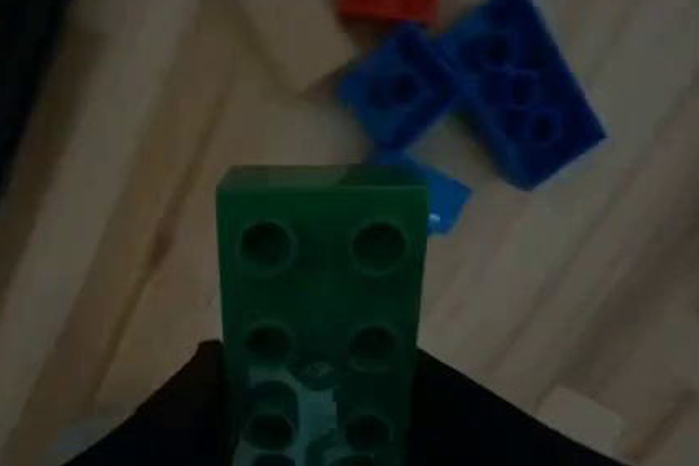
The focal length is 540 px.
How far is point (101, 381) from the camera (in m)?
0.24
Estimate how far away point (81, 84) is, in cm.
20.1
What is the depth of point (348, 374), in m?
0.09
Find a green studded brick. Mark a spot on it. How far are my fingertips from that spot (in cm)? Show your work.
Where the fingertips would meet: at (321, 374), depth ≈ 11.0 cm
Green studded brick: at (322, 293), depth ≈ 8.1 cm
Forward = object depth − fingertip depth = 8.1 − 11.0 = -2.9 cm
Right of the fingertips ≈ -0.3 cm
Down from the fingertips ≈ -1.7 cm
Distance = √(forward² + right² + down²) = √((-2.9)² + (-0.3)² + (-1.7)²) = 3.4 cm
